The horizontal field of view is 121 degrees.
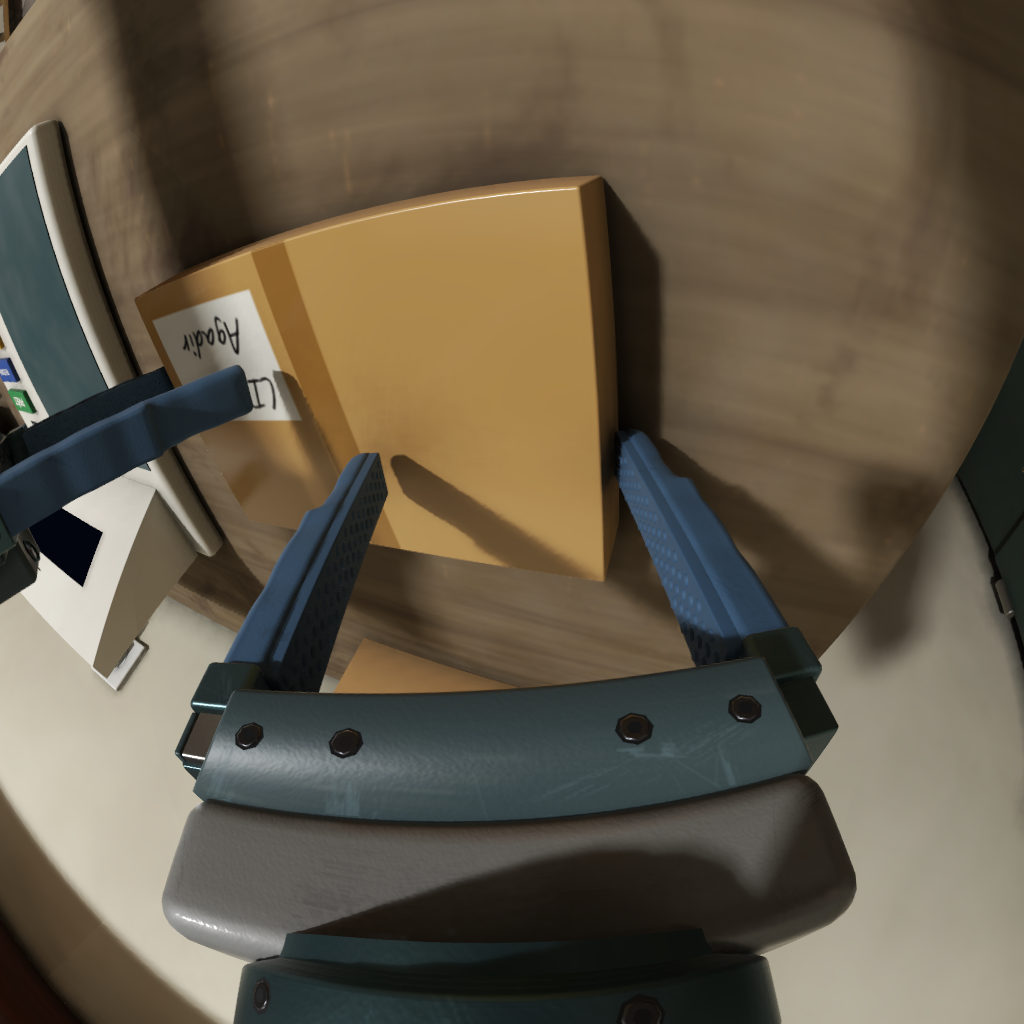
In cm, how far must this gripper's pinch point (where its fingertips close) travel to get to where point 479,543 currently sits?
4.1

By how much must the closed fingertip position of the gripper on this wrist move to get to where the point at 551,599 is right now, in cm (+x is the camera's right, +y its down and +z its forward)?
(2.7, 6.6, 10.0)

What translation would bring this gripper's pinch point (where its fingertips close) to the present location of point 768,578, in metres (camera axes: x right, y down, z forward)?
(0.124, 0.048, 0.035)

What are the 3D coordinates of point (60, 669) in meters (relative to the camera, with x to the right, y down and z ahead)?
(-0.735, 0.256, 0.516)

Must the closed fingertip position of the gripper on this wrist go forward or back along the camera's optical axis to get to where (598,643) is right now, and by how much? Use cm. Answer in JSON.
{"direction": "forward", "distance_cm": 11.7}

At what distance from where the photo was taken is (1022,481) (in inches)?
20.49

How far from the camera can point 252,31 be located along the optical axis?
9.5 cm

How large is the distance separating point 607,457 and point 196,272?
0.548 feet

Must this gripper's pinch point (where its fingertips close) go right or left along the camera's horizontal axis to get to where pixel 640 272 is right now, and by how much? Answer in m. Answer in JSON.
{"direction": "right", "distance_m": 0.044}

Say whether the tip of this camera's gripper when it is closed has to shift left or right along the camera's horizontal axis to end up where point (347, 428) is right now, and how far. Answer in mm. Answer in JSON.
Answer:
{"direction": "left", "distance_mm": 57}

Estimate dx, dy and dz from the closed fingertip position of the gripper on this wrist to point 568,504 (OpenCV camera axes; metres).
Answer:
(0.024, 0.015, -0.004)

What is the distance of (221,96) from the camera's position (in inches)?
4.54

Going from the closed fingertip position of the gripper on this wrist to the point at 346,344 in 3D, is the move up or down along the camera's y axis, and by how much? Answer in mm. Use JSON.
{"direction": "up", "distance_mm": 37}

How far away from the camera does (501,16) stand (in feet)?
0.282

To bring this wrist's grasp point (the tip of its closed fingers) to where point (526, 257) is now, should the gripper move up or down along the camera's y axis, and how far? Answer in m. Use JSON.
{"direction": "up", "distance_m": 0.046}

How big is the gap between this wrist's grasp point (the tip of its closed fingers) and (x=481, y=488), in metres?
0.012

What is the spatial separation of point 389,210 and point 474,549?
131 millimetres

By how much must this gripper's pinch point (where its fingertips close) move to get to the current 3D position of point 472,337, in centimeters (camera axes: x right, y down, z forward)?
(-0.6, -3.2, -3.7)

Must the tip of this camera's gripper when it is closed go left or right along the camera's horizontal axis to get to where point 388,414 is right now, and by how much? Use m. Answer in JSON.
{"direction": "left", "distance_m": 0.038}

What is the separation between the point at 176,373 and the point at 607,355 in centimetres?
19.2
